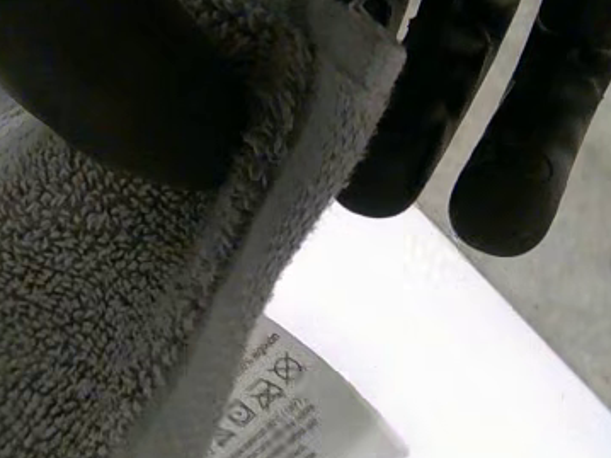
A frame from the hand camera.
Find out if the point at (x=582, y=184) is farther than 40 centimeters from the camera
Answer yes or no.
yes
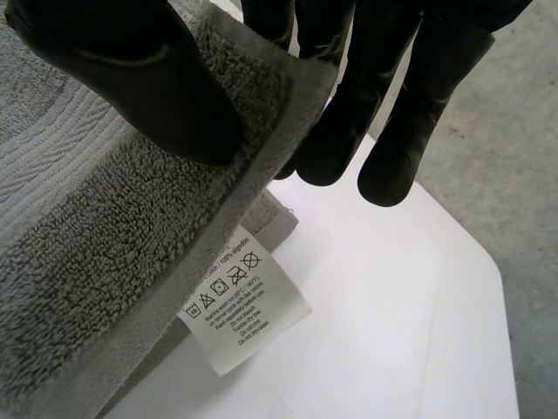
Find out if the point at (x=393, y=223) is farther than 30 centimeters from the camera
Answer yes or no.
yes
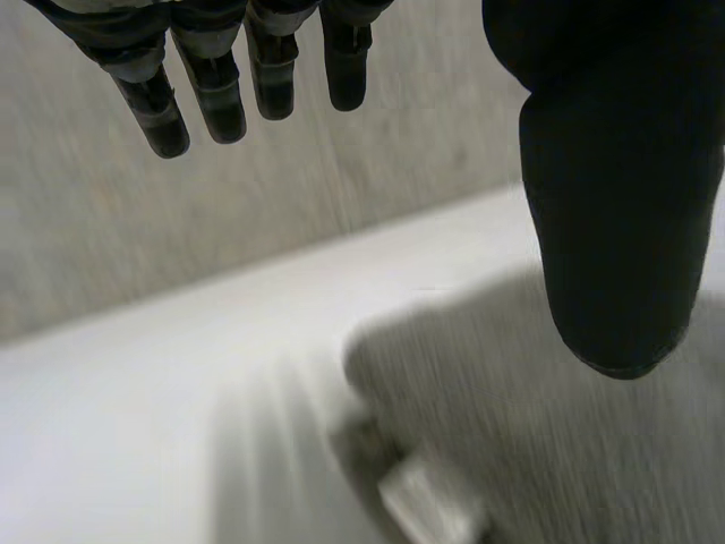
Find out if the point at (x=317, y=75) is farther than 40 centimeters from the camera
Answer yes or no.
yes
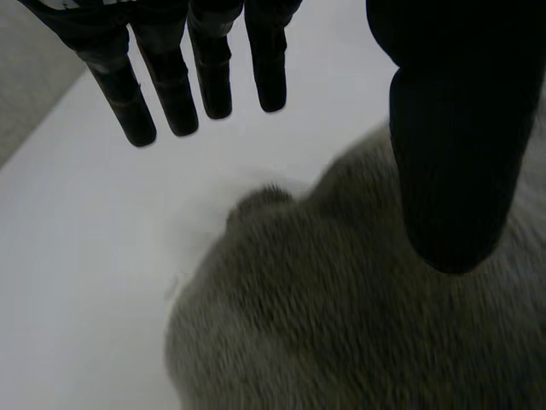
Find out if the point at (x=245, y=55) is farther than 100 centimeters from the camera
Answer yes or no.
no
